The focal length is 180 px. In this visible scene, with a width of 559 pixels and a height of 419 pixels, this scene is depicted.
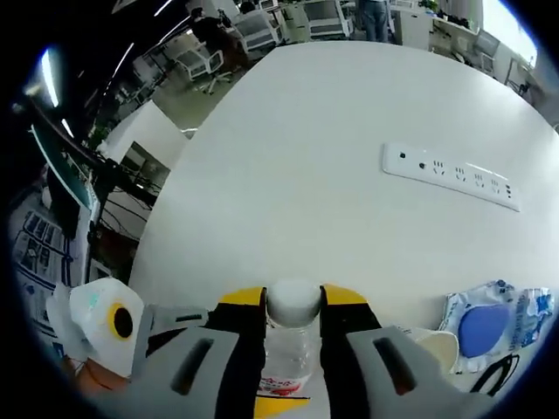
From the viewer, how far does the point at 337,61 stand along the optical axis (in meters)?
0.394

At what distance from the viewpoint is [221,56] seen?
1927 millimetres

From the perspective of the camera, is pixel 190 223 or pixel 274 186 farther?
pixel 190 223

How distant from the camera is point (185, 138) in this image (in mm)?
1609

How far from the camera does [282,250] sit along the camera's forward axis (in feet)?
0.735

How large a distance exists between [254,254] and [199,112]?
2592 mm

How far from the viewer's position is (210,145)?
36.8cm

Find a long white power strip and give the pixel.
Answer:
[450, 176]

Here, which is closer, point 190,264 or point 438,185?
point 438,185

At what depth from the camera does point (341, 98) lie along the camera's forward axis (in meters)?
0.314

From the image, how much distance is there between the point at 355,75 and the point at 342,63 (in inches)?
3.62

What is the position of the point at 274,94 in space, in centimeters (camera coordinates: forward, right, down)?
(38.3, -3.3, -25.7)

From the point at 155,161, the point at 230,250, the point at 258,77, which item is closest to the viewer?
the point at 230,250

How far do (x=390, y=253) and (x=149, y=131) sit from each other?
1.842m

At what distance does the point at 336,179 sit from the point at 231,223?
0.163 meters

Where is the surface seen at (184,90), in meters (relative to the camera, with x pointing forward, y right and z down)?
(3.010, -2.285, -2.481)

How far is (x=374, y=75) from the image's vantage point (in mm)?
326

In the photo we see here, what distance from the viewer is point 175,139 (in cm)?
149.4
